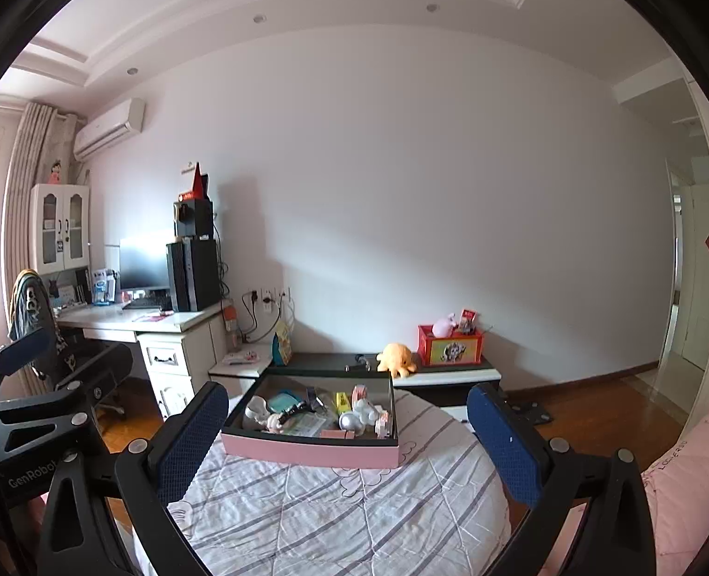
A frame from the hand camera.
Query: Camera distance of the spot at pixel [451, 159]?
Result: Looks like 1.48 metres.
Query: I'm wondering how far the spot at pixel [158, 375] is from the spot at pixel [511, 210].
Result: They're about 2.14 metres apart.
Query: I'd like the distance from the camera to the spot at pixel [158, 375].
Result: I'd say 1.12 metres.
